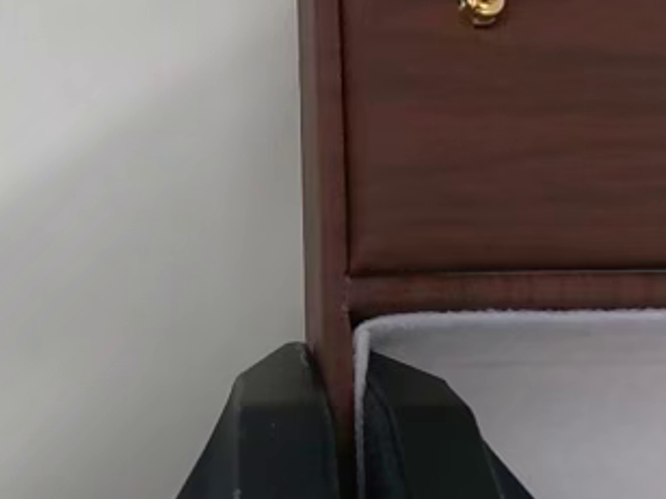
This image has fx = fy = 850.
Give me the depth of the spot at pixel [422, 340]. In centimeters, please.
9.7 centimeters
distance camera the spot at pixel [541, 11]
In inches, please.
4.1 inches
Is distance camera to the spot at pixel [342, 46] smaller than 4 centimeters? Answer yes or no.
No
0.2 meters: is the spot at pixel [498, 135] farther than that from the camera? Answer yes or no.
No
